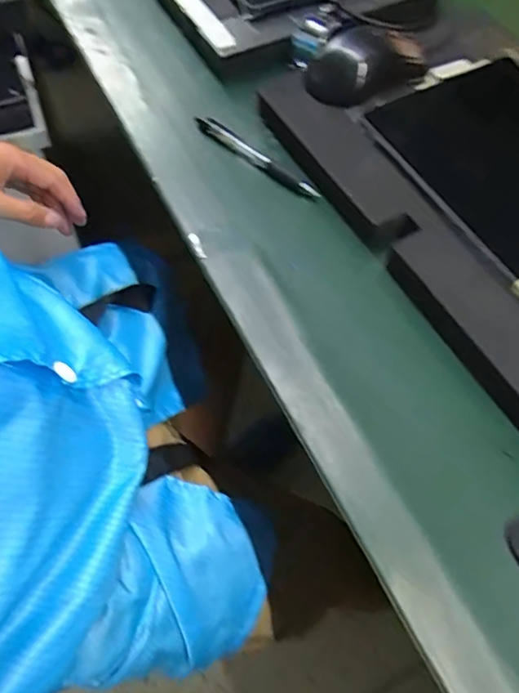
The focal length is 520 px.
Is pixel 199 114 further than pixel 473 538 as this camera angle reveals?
Yes

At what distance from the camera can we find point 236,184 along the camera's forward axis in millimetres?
442

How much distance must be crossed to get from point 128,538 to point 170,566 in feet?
0.16

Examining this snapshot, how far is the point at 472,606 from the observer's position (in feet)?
0.96

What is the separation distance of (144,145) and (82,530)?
32.9 centimetres

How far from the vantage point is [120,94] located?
0.49 metres

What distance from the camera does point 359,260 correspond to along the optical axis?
40.9 cm

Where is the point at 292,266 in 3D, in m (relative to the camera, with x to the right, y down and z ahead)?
(0.026, -0.062, 0.403)

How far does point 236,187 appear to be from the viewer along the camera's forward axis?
0.44 m

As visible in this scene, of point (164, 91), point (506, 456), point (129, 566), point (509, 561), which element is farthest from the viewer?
point (164, 91)

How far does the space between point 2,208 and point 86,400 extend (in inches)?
7.51

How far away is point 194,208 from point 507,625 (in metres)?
0.36

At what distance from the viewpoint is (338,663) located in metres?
0.85

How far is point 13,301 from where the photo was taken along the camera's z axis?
38.1 cm

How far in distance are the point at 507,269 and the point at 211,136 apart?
273mm

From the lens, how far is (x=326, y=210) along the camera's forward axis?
43.3 cm

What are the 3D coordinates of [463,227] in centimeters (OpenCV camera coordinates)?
(14.9, -8.7, 38.1)

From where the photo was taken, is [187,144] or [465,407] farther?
[187,144]

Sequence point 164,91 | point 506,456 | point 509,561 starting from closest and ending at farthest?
point 509,561 → point 506,456 → point 164,91

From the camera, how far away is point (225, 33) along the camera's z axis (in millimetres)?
491

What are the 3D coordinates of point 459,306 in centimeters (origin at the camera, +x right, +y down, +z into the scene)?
(13.7, -2.7, 35.8)

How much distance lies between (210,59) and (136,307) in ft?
0.86

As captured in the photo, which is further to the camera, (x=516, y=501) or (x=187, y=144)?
(x=187, y=144)
